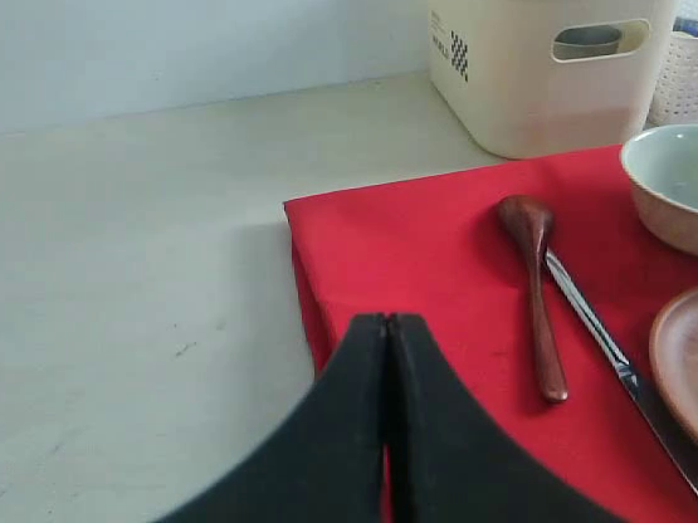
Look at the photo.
> Determine how far the end effector tips are from the red cloth at x=426, y=260. [centimeters]
29.8 centimeters
